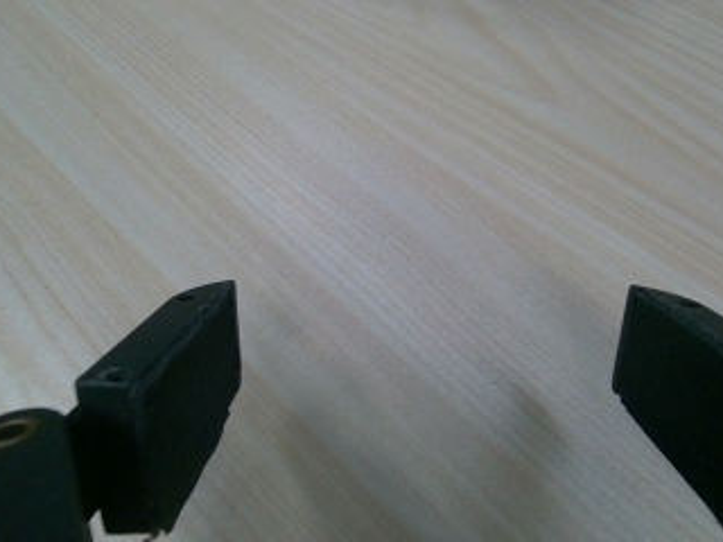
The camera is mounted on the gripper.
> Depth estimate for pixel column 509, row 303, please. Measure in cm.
13.6 centimetres
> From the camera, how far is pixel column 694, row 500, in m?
0.115 metres
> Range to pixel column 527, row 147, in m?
0.160 metres
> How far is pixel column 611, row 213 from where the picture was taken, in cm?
15.0 centimetres
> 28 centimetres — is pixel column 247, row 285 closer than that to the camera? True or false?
true
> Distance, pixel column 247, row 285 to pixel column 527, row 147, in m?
0.100 metres
